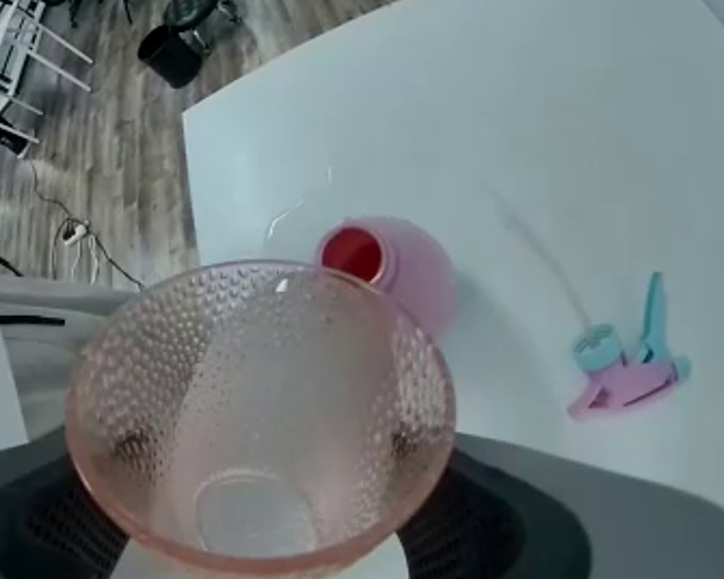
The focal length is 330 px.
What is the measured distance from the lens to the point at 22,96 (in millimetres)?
1861

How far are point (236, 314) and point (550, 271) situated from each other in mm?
230

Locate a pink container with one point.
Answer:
[400,264]

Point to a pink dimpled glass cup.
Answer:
(262, 415)

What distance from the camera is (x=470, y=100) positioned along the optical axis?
0.862 feet

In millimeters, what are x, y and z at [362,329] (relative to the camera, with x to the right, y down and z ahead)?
(0, 10, 85)

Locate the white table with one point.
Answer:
(597,91)

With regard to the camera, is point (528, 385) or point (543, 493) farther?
point (528, 385)

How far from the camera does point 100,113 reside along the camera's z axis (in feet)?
4.85

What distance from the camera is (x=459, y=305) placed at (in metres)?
0.25

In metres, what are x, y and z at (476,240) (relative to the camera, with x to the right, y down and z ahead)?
(0.087, -0.035, 0.251)

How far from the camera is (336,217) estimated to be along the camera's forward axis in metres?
0.28

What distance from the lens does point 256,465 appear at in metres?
0.09

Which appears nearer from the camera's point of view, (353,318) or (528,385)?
(353,318)

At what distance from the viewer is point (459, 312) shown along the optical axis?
24.8 cm

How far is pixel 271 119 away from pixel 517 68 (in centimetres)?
23.7

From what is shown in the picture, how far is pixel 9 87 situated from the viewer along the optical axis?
176.2cm

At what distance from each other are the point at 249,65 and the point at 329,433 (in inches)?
65.67

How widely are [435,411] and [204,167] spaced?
343 millimetres

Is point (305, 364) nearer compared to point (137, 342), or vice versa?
point (137, 342)
